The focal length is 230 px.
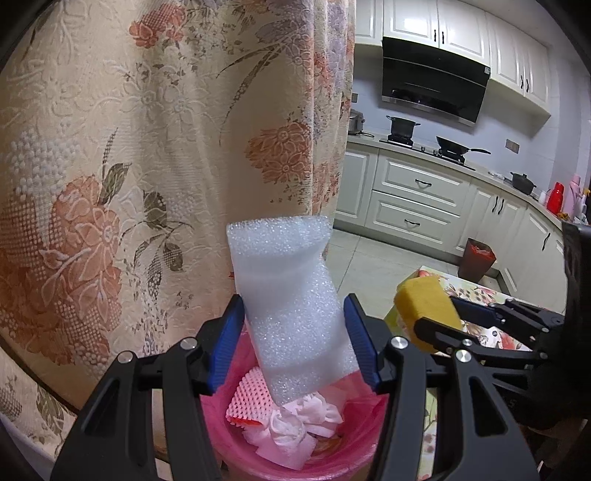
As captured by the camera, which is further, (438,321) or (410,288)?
(410,288)

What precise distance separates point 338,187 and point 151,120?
0.477 meters

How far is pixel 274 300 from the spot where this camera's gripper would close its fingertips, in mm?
24

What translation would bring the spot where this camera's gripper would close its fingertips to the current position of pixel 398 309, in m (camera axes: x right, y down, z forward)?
(0.086, 0.020, 0.038)

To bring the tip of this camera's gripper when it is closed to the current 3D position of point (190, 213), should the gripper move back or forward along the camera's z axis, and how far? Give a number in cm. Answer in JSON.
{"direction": "forward", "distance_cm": 4.2}

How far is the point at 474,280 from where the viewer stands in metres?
1.332

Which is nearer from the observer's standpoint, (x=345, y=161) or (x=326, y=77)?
(x=326, y=77)

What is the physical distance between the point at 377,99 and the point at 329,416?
2216mm

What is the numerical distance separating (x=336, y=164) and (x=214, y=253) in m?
0.363

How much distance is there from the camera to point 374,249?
1690mm

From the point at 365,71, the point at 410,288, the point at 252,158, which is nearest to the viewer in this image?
the point at 410,288

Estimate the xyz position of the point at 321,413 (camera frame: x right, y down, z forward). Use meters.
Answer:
(0.040, 0.251, 0.268)

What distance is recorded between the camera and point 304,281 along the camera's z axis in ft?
0.367

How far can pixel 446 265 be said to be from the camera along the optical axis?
1.557 m

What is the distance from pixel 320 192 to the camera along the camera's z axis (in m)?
0.429

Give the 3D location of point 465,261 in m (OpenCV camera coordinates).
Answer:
(1.294, 0.136, 1.364)

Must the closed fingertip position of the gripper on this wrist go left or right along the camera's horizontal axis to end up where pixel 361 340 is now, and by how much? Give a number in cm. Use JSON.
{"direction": "right", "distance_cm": 2.8}

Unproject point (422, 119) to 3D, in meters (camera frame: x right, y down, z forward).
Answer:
(1.138, -1.103, 1.578)

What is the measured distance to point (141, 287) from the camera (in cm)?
12.8

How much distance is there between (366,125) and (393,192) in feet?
2.521

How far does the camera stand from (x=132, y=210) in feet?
0.380

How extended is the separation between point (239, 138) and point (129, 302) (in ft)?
0.527

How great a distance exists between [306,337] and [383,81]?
6.796ft

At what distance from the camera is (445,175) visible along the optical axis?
130.3 cm

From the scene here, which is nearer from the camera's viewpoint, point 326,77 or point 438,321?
point 438,321

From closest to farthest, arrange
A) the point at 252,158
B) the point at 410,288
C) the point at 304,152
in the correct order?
the point at 410,288 < the point at 252,158 < the point at 304,152

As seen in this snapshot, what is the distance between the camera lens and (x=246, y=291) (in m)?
0.112
